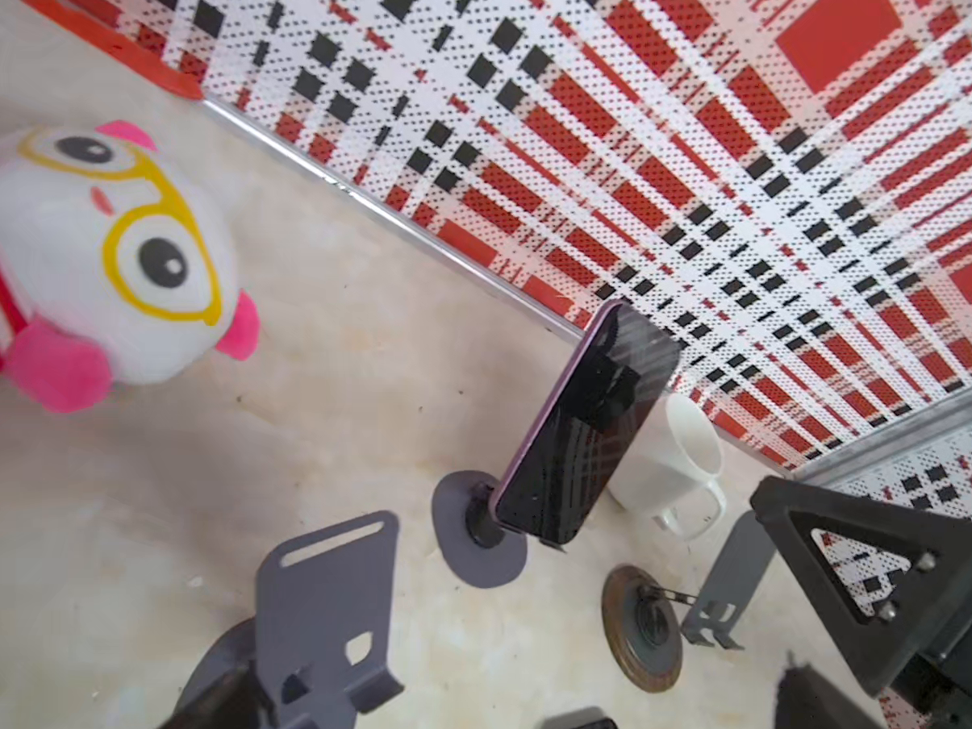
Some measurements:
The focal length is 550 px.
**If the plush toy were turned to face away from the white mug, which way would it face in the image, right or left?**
Left.

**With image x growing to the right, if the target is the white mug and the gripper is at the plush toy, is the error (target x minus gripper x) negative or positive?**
Positive.

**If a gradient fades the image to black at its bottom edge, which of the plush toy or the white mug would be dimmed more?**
The white mug.

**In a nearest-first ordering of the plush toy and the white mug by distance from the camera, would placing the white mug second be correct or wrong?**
Correct.

